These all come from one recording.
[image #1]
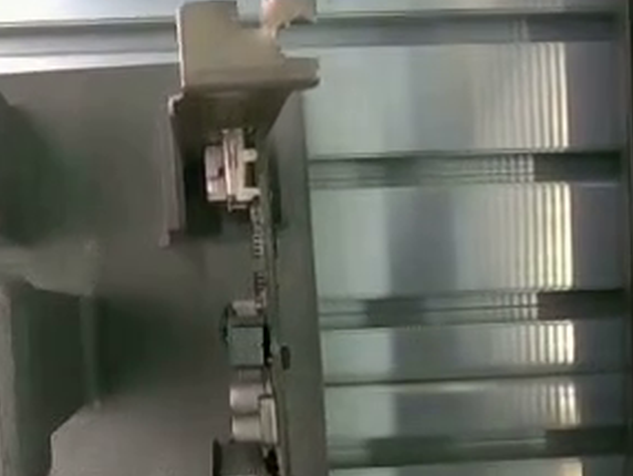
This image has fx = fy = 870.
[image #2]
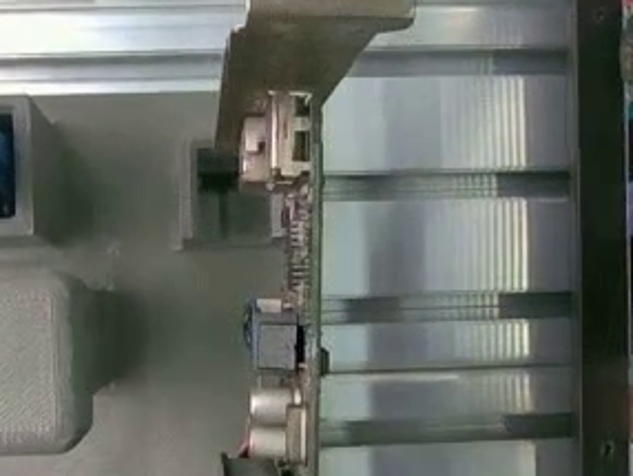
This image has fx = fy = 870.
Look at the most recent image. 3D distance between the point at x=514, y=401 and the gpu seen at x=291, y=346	6.4 in
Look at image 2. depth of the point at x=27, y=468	10.3 in
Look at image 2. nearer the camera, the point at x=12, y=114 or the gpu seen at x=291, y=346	The gpu seen at x=291, y=346
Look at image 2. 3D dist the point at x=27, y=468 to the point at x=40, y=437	5.8 in
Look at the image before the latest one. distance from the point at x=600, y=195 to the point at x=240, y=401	5.5 in
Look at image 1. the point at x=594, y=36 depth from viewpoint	10.4 in
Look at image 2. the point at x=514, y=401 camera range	11.4 in
